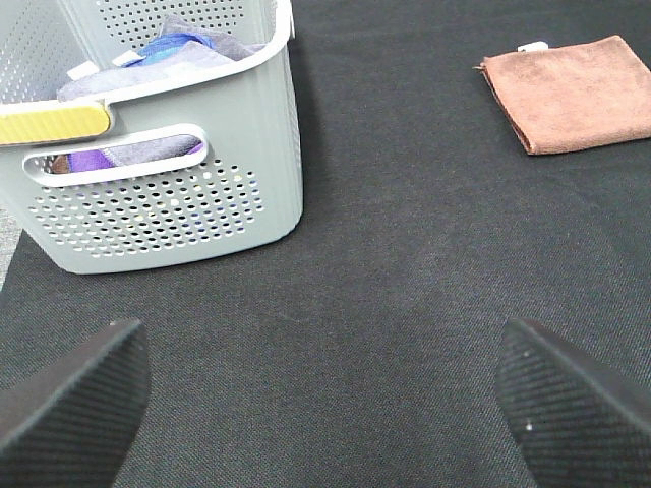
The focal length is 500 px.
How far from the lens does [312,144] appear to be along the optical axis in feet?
1.72

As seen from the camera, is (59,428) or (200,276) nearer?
(59,428)

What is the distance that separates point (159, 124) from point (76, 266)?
17.9 cm

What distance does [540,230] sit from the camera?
0.43 meters

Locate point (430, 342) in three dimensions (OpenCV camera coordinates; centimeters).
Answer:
(7.9, 8.9, 37.2)

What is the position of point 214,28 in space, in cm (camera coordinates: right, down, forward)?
(-12.7, -22.4, 58.7)

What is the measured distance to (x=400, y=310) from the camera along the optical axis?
39.1 centimetres

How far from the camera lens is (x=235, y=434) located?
0.34m

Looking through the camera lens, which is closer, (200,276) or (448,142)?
(200,276)

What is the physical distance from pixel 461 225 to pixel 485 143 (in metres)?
0.11

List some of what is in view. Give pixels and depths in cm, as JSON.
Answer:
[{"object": "laundry", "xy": [178, 48], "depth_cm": 52.6}, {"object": "folded towel", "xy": [574, 92], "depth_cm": 51.7}]

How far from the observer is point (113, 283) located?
17.04 inches

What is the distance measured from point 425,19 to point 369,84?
0.15 meters

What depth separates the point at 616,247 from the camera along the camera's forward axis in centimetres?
41.0

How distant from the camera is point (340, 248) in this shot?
1.422ft

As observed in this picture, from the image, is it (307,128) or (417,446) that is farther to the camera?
(307,128)

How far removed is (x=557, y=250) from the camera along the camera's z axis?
414 mm

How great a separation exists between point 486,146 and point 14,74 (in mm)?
436
